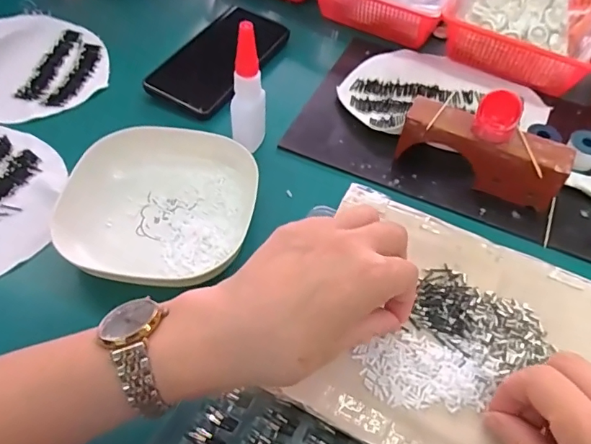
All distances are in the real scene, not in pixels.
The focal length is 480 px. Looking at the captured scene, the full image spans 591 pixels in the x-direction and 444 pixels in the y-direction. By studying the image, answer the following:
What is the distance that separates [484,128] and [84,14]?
50.0 centimetres

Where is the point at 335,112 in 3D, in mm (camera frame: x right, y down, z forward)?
(39, -106, 461)

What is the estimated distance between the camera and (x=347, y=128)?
1.477ft

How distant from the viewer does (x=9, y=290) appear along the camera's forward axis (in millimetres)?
368

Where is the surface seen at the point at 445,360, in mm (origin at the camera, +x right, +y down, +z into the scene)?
(94, 86, 297)

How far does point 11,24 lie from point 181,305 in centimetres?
44.6

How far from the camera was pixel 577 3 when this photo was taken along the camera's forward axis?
518 mm

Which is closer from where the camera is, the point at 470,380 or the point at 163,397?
the point at 163,397

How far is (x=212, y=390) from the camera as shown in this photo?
226 millimetres

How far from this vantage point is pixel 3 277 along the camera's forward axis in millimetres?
351

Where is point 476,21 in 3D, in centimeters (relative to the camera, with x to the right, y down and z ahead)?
(18.1, -20.1, 47.9)

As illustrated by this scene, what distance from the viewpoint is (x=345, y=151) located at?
1.423ft

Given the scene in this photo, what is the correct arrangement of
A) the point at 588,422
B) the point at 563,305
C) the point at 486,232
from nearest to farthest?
1. the point at 588,422
2. the point at 563,305
3. the point at 486,232

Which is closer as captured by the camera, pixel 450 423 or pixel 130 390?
pixel 130 390

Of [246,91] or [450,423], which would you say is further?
[246,91]

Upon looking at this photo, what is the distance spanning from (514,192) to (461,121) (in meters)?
0.072

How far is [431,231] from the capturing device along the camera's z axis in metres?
0.362

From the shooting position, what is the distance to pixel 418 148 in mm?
435

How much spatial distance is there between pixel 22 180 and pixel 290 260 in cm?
27.3

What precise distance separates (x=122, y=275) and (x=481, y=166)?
0.948 feet

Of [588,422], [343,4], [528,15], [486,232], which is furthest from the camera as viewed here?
[343,4]

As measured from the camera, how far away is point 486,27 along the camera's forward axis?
475 mm

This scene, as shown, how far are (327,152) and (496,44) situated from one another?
0.699 feet
